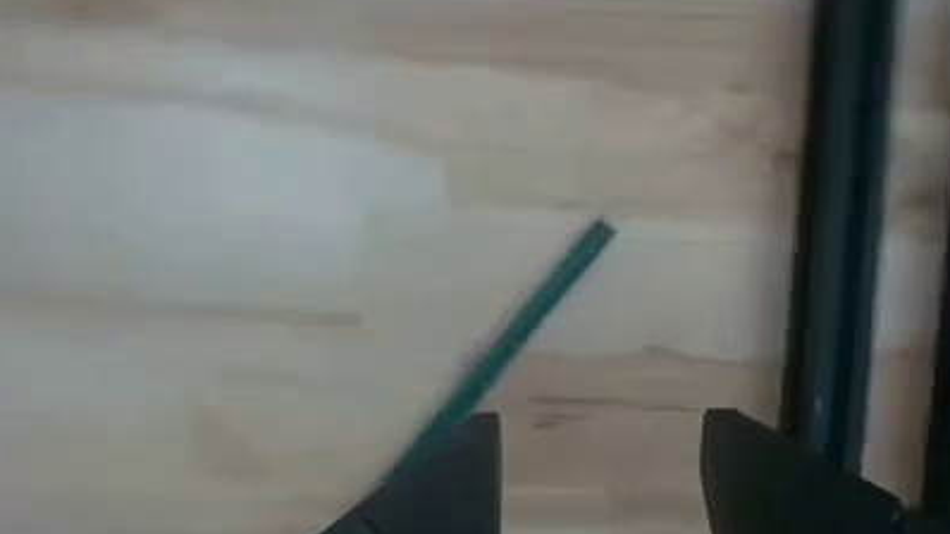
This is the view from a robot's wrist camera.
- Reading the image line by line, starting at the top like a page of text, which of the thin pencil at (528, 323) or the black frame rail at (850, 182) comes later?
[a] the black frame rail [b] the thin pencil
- [b]
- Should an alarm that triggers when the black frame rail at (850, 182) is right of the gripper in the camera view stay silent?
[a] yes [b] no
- [b]
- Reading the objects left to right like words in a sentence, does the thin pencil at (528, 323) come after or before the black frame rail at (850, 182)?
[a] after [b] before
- [b]
